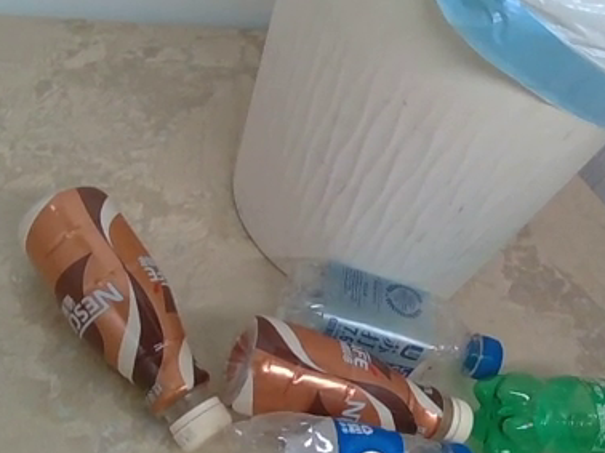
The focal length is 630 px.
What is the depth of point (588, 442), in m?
0.423
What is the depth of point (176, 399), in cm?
34.3
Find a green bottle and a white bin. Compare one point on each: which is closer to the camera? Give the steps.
Green bottle: pixel (549, 418), depth ≈ 41.2 cm
White bin: pixel (396, 159), depth ≈ 36.0 cm
Comparison: 36.0 < 41.2
Closer to the camera: white bin
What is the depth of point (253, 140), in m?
0.445
